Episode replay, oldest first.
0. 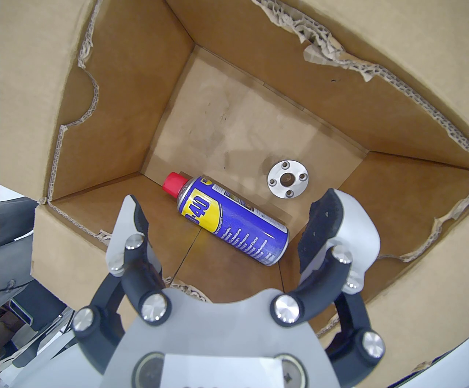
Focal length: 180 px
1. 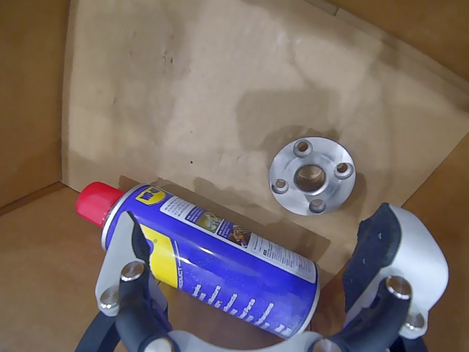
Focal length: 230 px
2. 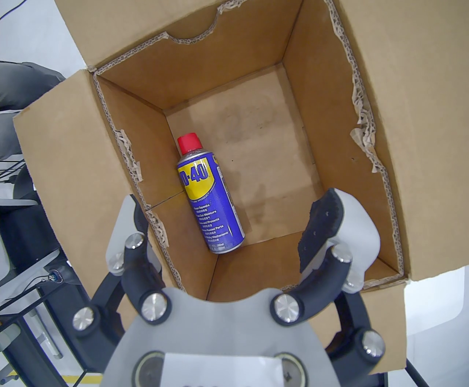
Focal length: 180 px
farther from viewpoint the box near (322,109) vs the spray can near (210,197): spray can
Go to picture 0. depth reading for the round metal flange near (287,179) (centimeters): 24.7
